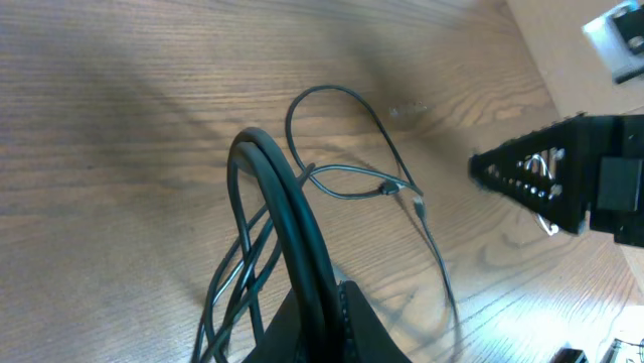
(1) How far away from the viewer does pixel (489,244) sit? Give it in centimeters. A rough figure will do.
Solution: 49
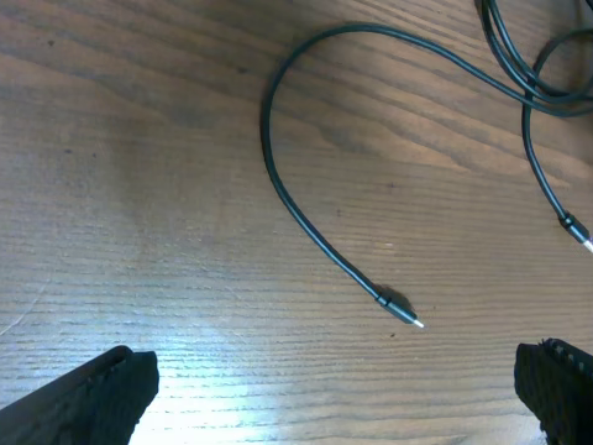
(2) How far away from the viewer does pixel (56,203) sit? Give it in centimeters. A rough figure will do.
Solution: 19
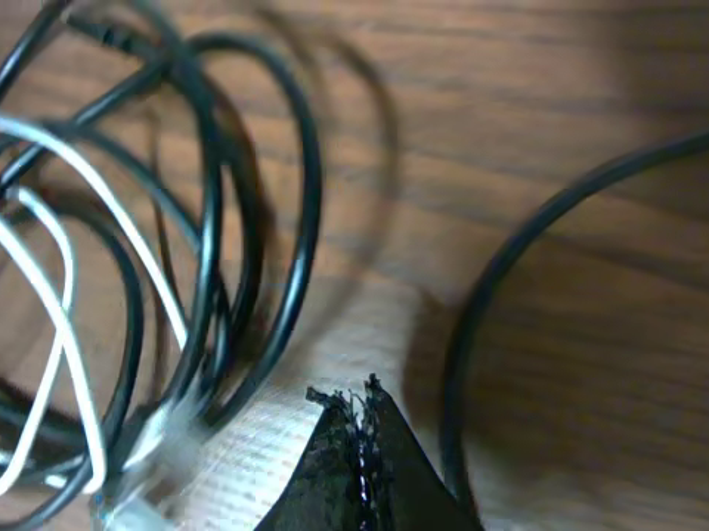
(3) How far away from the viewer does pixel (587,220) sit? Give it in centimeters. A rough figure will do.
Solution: 12
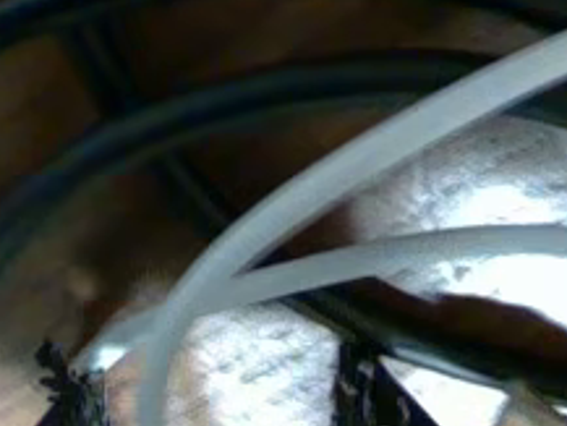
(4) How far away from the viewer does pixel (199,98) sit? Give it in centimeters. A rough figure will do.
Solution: 8
